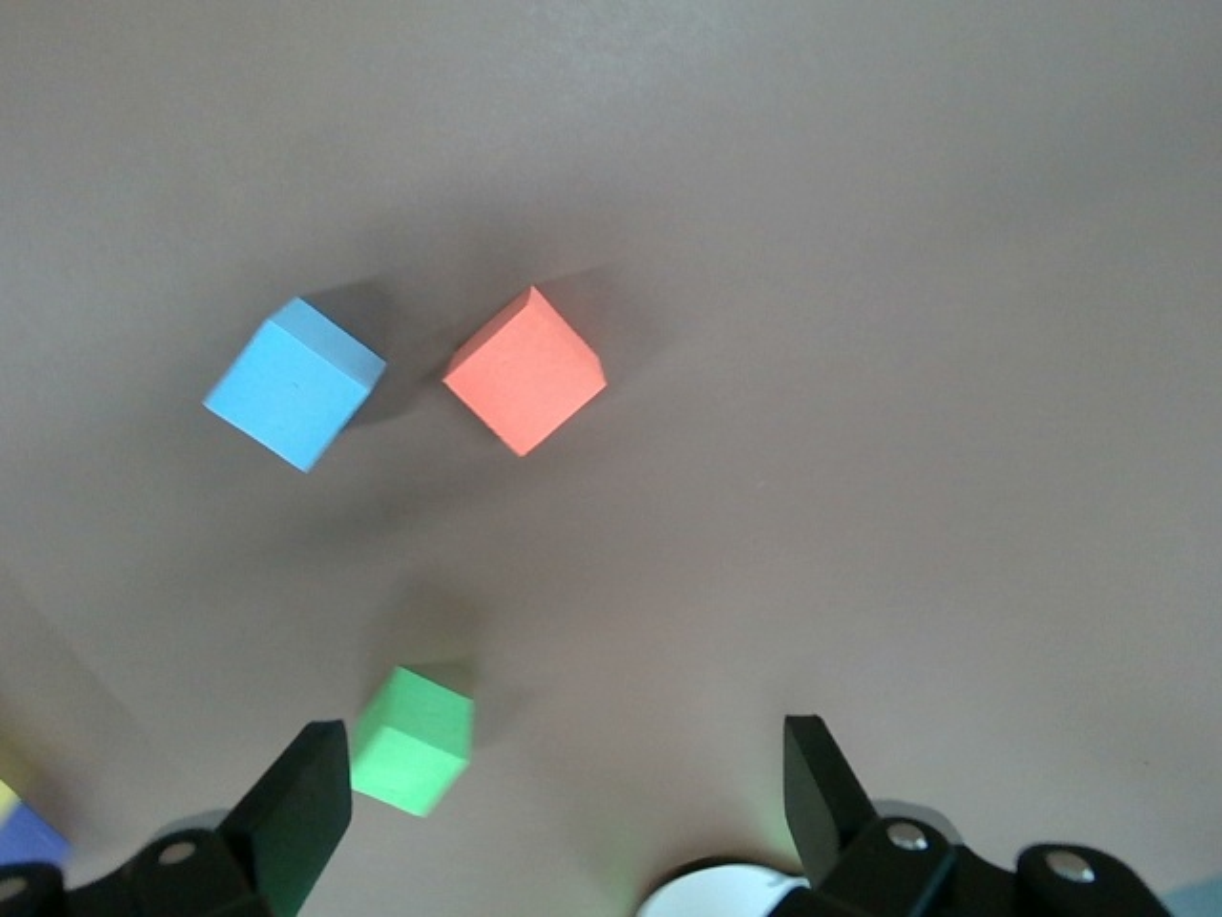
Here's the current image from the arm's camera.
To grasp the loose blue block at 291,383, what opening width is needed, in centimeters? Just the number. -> 6
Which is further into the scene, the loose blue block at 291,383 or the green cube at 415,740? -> green cube
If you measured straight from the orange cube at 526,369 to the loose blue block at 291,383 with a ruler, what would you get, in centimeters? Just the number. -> 12
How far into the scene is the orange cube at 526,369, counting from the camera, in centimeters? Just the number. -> 39
